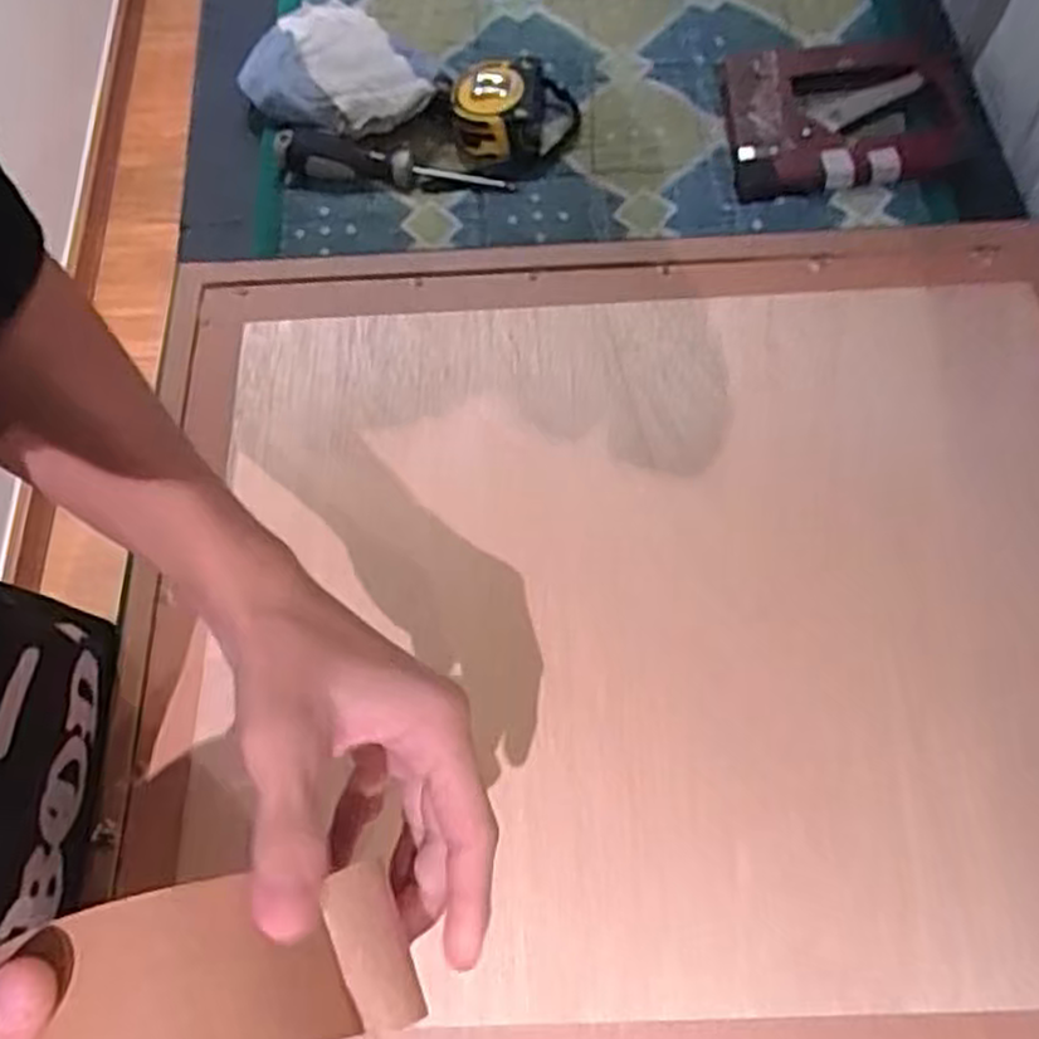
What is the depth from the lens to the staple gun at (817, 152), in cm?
62.5
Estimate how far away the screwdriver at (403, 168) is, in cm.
63.3
